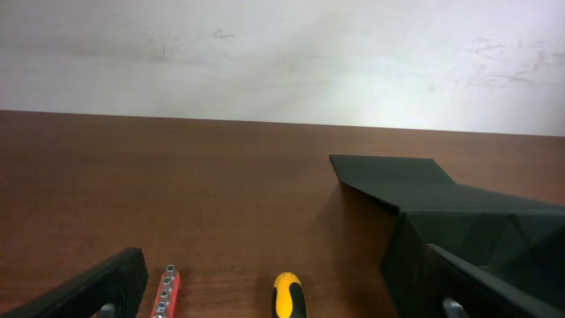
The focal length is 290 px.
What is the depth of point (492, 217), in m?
0.286
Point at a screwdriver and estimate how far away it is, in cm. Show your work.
Position in the image: (287, 299)
Edge pixels: (273, 295), (303, 295)
Span in the image = 303 - 273 = 30 px
Actual span ~ 2.6 cm
Distance from the camera = focal length * actual span / span in the image = 290 * 2.6 / 30 = 25.1 cm
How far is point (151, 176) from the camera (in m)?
0.422
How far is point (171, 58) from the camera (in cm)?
54.8
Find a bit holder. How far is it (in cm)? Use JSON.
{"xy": [165, 294], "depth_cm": 24.6}
